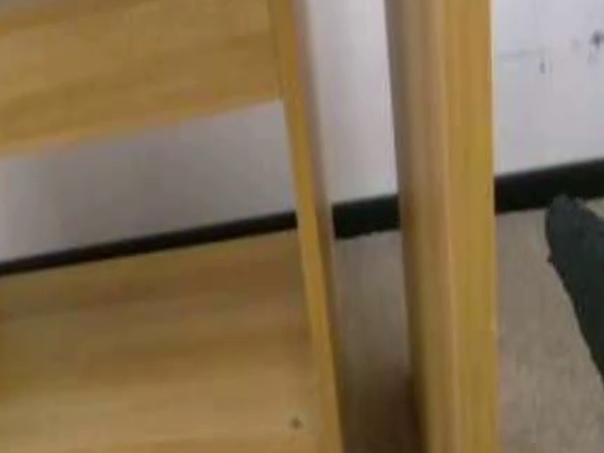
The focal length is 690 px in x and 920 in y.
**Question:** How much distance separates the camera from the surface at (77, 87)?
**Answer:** 0.528 meters from the camera.

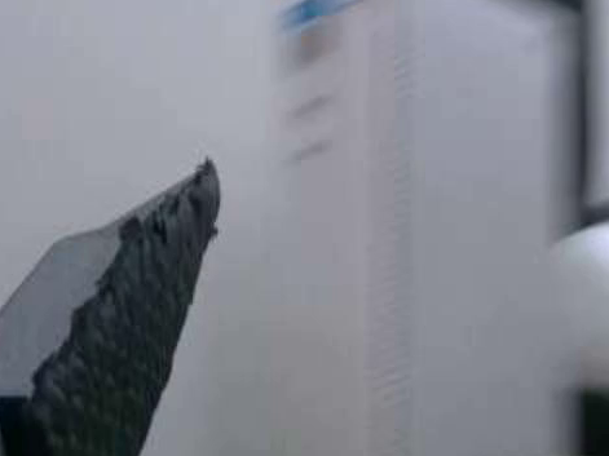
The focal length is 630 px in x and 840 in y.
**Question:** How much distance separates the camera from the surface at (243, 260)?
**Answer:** 1.377 meters from the camera.

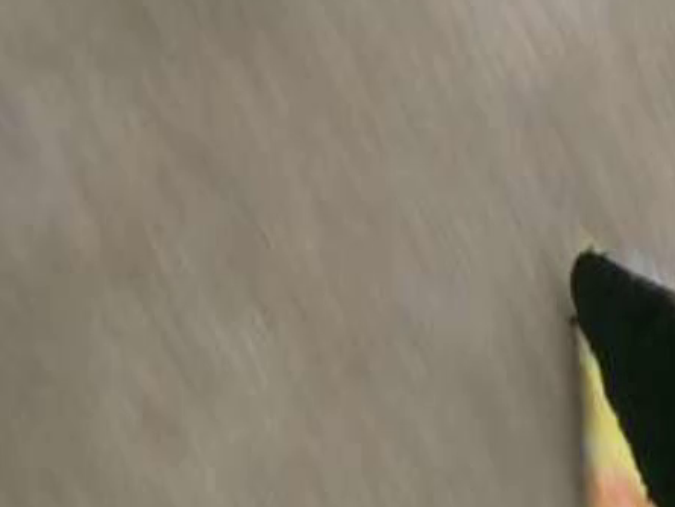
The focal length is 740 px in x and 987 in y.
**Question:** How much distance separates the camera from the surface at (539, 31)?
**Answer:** 0.403 meters from the camera.

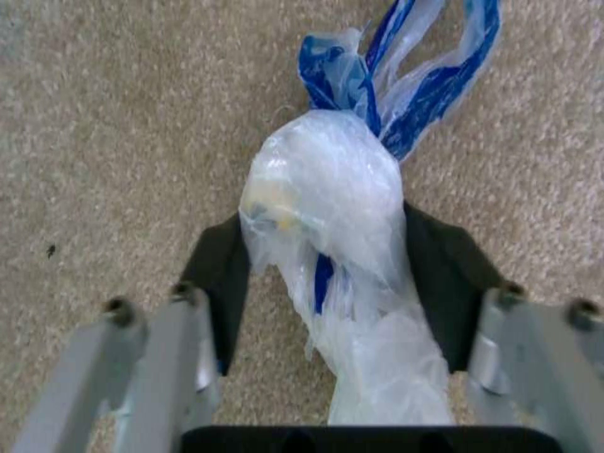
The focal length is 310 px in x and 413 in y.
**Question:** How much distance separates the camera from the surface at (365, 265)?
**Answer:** 0.109 meters from the camera.

